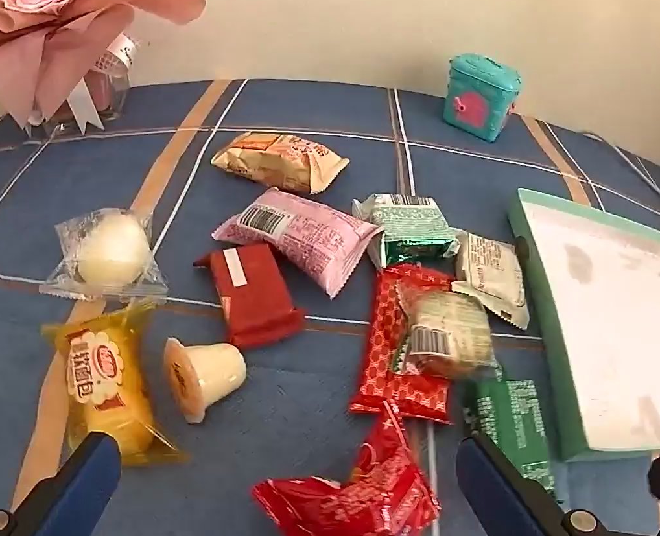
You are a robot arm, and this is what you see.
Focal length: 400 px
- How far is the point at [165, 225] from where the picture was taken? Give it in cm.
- 30.0 centimeters
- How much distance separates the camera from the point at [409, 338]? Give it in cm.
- 22.1 centimeters
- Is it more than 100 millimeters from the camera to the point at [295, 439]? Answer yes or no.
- Yes
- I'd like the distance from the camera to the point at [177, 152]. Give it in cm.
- 36.9 centimeters
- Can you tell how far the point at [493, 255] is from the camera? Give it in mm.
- 283 millimeters
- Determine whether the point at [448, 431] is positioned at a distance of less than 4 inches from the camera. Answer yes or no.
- No
